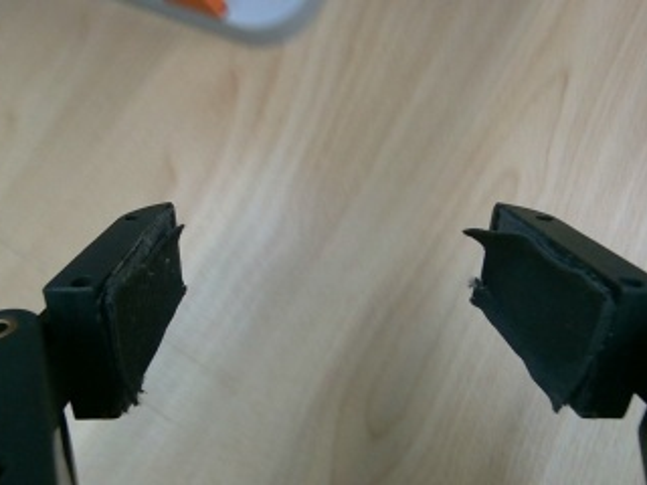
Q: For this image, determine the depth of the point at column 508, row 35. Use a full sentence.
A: The distance between the lens and the point at column 508, row 35 is 18.9 centimetres.
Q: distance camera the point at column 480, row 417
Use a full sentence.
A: The estimated depth of the point at column 480, row 417 from the camera is 14.9 centimetres.
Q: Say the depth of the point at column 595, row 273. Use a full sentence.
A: From the lens, the point at column 595, row 273 is about 7.6 centimetres away.
